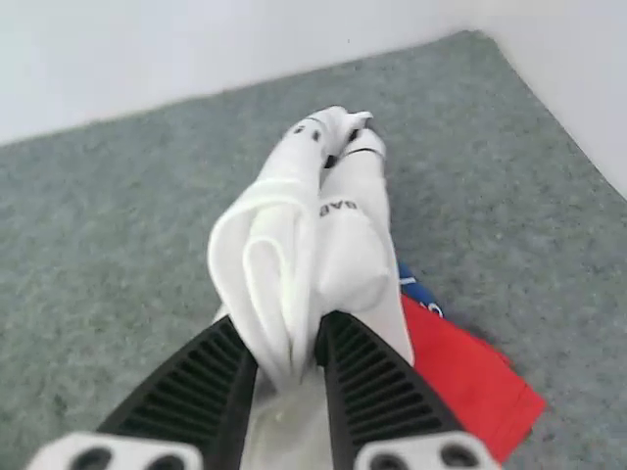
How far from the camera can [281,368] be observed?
12.0 centimetres

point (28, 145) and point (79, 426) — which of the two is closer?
point (79, 426)

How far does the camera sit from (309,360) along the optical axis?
0.416 ft

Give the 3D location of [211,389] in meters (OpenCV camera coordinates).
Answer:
(-0.021, 0.033, 0.093)

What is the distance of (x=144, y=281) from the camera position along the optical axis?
1.304ft

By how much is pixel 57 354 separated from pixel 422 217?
0.344m

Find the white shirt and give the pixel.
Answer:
[313, 225]

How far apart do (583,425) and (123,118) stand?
516mm

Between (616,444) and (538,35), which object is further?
(538,35)

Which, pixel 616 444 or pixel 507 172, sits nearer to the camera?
pixel 616 444

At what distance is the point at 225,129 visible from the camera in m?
0.476

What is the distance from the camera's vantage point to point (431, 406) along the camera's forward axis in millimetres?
86

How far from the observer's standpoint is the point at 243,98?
0.497 meters

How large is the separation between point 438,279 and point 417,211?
0.070 metres

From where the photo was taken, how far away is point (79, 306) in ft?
1.270

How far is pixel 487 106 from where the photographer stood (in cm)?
49.4

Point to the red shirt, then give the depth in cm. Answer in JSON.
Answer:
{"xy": [460, 377], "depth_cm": 31.0}

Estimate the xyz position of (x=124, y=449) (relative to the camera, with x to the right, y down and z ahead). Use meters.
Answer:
(-0.029, 0.034, 0.069)

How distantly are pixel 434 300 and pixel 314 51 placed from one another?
1.023ft
